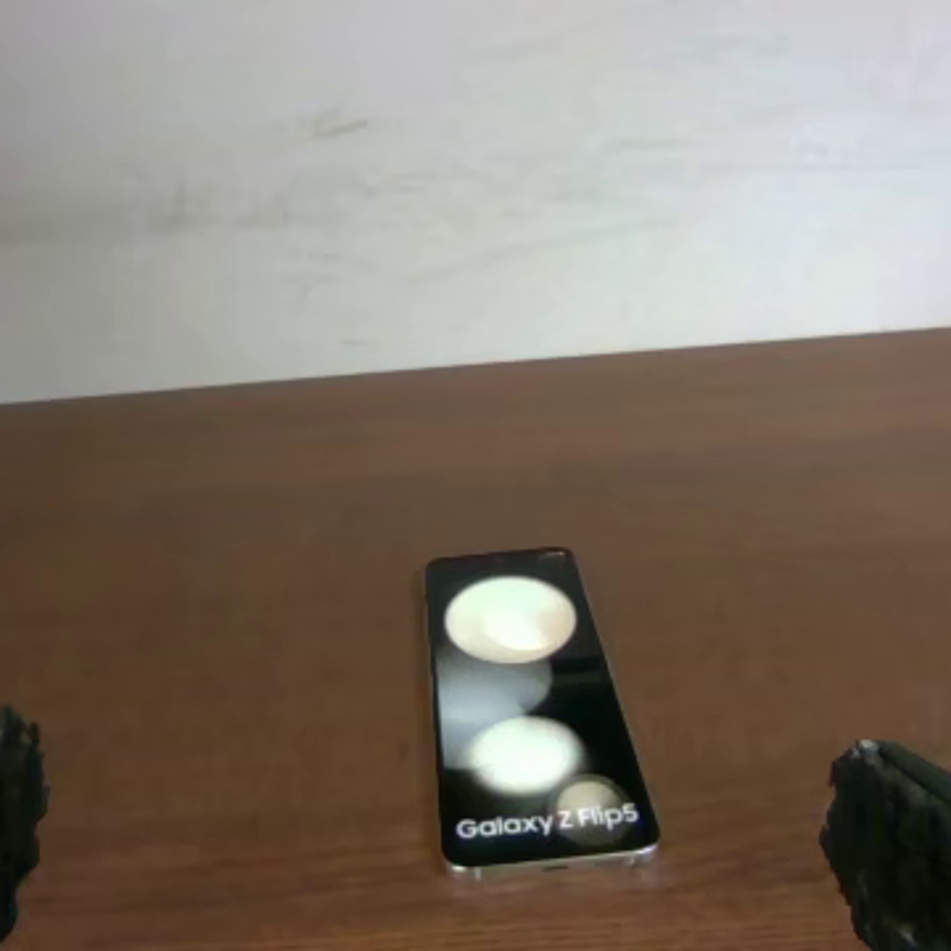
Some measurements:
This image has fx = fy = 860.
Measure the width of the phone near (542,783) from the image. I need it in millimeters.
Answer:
69 mm.
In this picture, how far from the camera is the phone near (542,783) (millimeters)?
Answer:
296 mm.
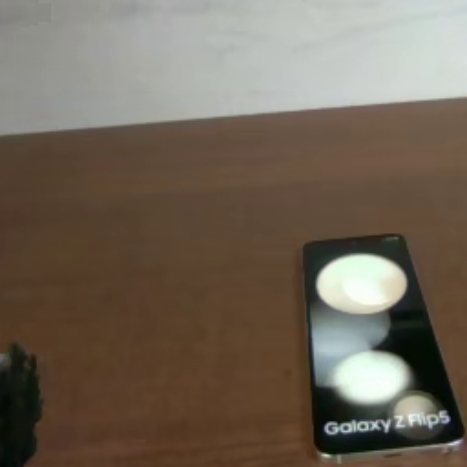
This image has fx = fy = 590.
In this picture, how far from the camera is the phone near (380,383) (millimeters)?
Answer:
303 mm.
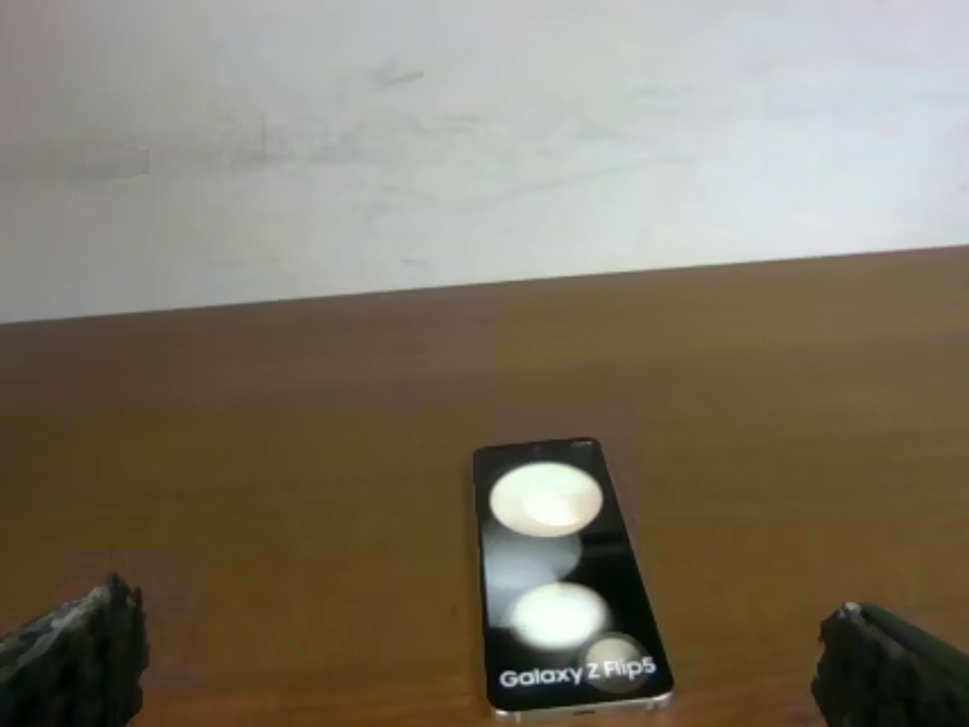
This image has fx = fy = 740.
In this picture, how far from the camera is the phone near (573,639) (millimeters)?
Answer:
295 mm.
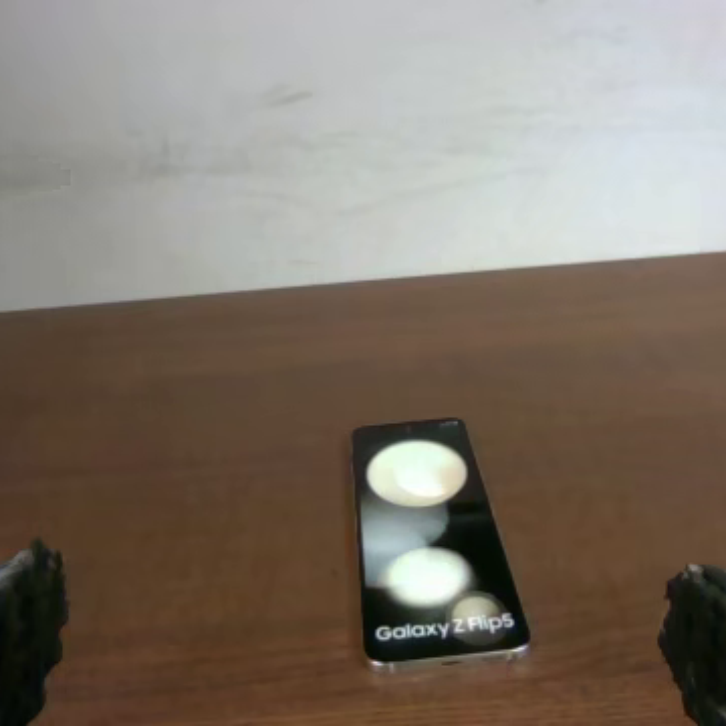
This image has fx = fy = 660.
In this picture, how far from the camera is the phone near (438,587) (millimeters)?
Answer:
300 mm.
